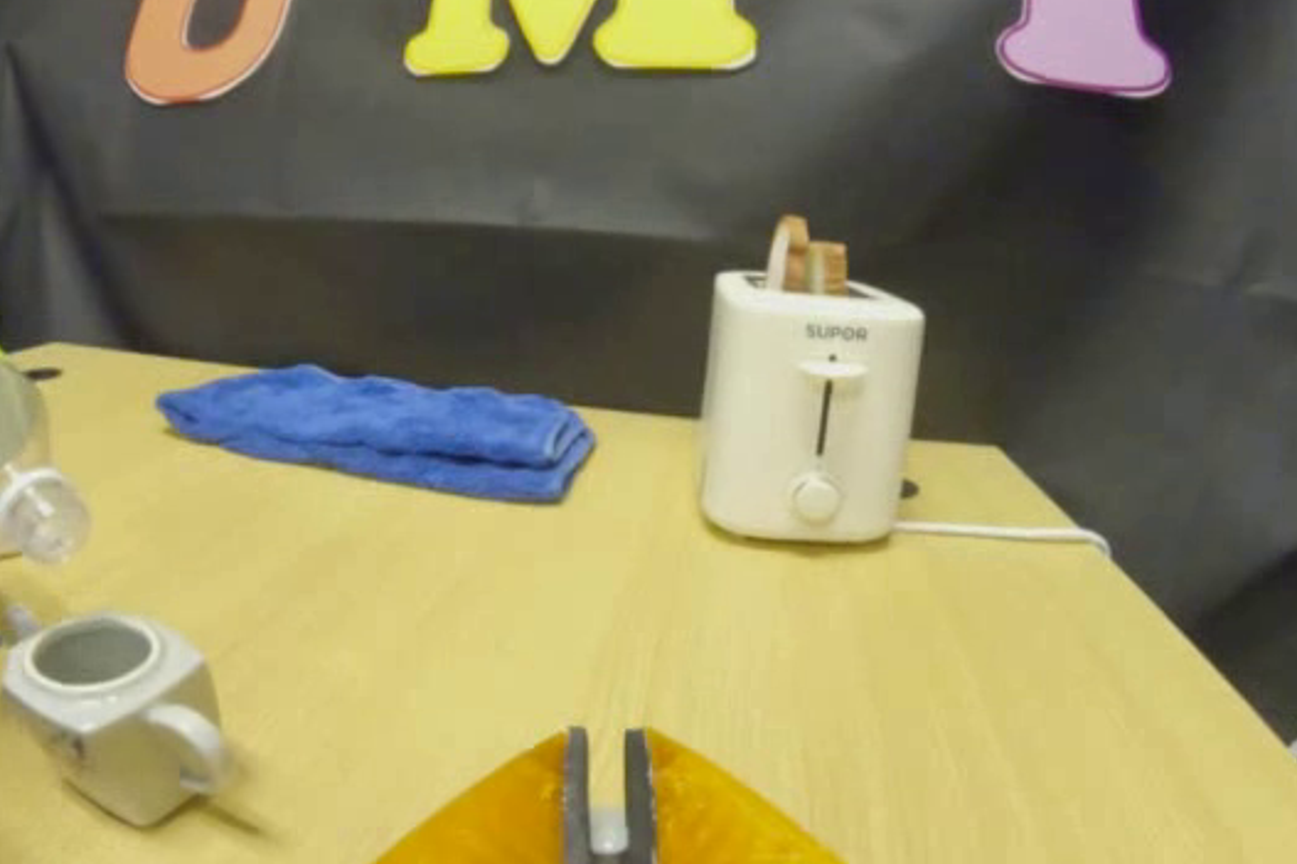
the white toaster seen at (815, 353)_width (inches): 4.9
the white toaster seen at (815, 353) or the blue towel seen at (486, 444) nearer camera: white toaster
